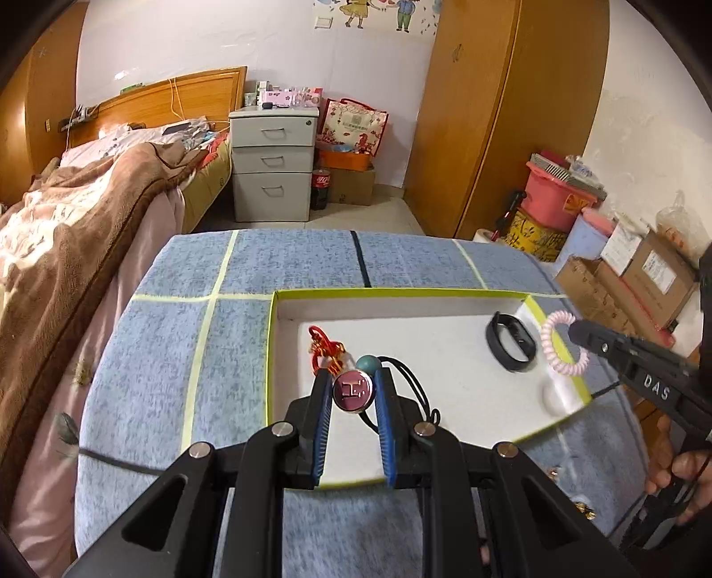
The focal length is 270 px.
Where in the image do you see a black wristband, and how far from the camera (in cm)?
(512, 343), 25.2 cm

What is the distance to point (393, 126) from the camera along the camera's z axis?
1398 mm

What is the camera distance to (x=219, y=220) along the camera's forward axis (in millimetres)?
1240

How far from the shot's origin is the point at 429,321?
25.8 cm

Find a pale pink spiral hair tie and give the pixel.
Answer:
(562, 343)

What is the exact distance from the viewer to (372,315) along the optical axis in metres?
0.249

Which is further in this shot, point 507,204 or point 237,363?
point 507,204

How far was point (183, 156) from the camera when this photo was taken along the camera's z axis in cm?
85.2

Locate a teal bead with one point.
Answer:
[368, 363]

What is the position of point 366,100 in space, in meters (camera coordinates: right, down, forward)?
(0.087, -1.204, 1.268)

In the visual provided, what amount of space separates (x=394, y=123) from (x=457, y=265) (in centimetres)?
149.8

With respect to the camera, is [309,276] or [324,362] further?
[309,276]

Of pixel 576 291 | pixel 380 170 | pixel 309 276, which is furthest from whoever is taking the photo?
pixel 380 170

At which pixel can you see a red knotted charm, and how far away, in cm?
[323, 349], 20.2 cm

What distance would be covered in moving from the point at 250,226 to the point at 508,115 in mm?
1248

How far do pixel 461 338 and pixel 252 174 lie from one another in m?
1.202

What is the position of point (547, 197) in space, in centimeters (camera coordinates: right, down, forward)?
(73.0, -40.6, 77.4)

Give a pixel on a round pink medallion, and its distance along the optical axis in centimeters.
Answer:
[354,391], 11.5 centimeters

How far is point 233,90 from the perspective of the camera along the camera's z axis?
3.374 ft

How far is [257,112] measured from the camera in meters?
0.894

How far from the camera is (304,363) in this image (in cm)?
20.8

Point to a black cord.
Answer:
[412,383]

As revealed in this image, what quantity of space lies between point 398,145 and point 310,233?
59.53 inches
